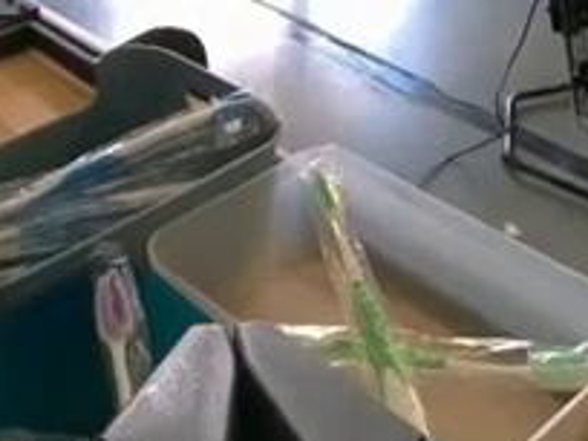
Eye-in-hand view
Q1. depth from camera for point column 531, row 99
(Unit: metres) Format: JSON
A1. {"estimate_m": 2.299}

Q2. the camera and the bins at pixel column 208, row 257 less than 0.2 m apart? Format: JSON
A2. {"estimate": false}

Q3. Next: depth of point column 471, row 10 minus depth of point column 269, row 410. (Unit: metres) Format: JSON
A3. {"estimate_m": 2.620}

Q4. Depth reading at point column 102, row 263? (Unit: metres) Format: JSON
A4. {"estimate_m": 0.397}

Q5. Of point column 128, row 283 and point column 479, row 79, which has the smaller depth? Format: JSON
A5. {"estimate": "point column 128, row 283"}

